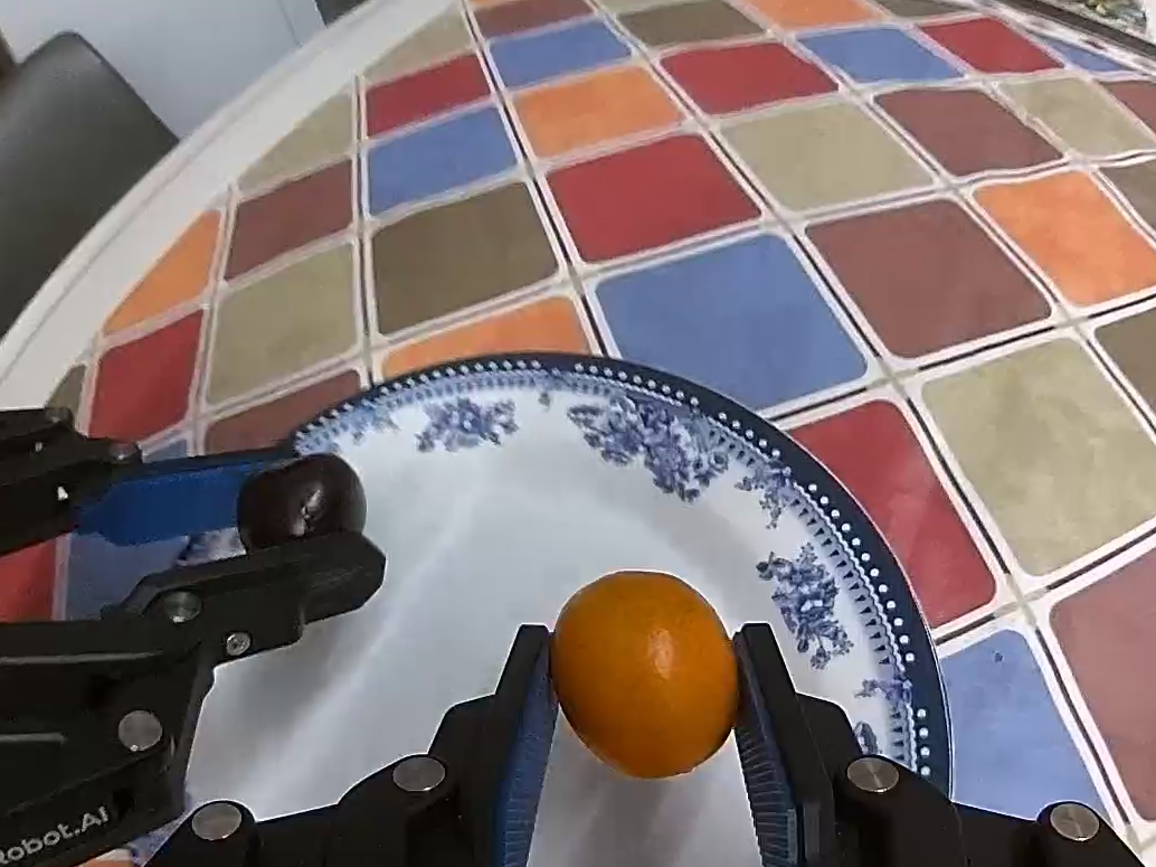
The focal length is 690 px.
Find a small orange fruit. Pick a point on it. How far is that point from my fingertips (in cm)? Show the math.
Where the fingertips would meet: at (648, 650), depth: about 12.9 cm
Small orange fruit: at (642, 656), depth: about 10.2 cm
Forward = object depth - fingertip depth = 10.2 - 12.9 = -2.7 cm
Right of the fingertips: about -0.1 cm
Down from the fingertips: about -0.7 cm
Straight-line distance = sqrt(forward^2 + right^2 + down^2) = sqrt((-2.7)^2 + (-0.1)^2 + (-0.7)^2) = 2.8 cm
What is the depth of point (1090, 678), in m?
0.14
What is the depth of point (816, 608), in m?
0.15
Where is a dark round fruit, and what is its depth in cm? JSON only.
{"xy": [312, 493], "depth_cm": 14.4}
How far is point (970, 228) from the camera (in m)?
0.22
